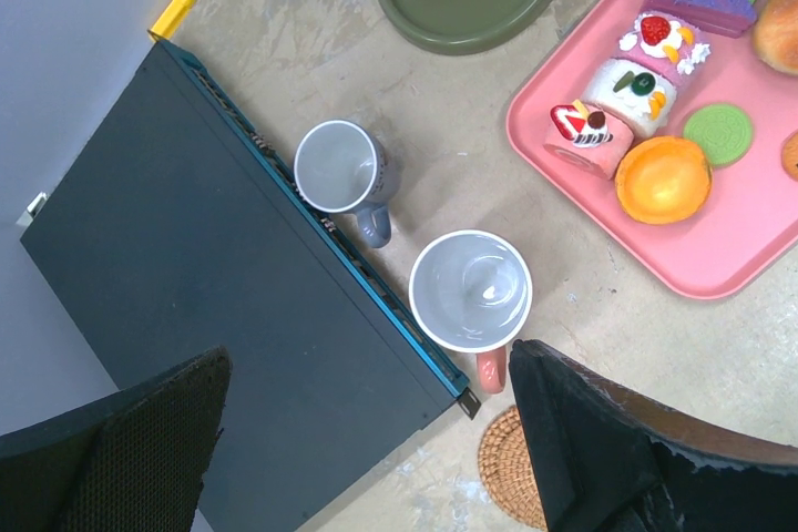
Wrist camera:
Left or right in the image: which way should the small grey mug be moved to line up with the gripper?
right
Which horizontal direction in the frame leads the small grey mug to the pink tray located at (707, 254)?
right
